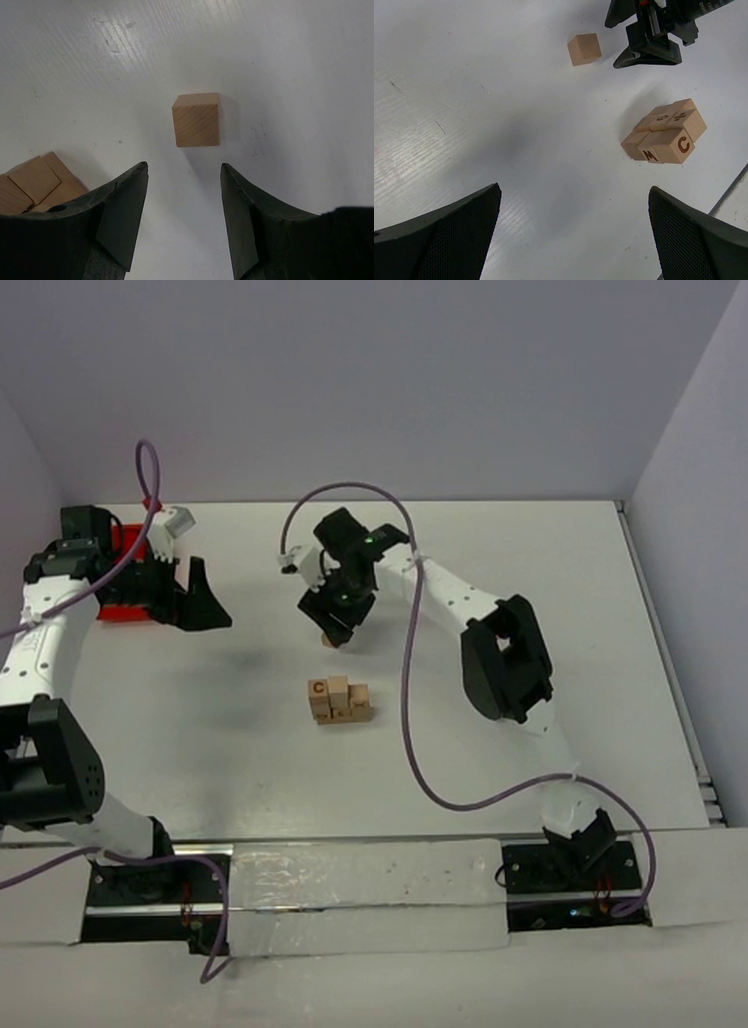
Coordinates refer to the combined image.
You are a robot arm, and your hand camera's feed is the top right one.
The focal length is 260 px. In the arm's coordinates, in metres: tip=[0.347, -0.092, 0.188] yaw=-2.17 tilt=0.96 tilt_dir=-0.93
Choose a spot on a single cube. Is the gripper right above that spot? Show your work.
Single cube: at (585, 49)
Spot straight below the gripper: (517, 173)
Offset right in the picture ≈ 0.075 m
Offset up in the picture ≈ 0.155 m
Picture right, in the arm's axes = (cos(yaw), sin(yaw)) = (cos(-2.17), sin(-2.17)) = (-0.564, -0.826)
Picture up, in the arm's axes = (-sin(yaw), cos(yaw)) = (0.826, -0.564)
Move = offset right × picture right + offset up × picture up = 0.075 × (-0.564, -0.826) + 0.155 × (0.826, -0.564) = (0.086, -0.149) m
New position = tip + move = (0.347, -0.092) + (0.086, -0.149) = (0.433, -0.241) m
Length of the move = √(0.086² + (-0.149)²) = 0.172 m
Lined up (within 0.02 m)? 0.172 ≥ 0.02, so no
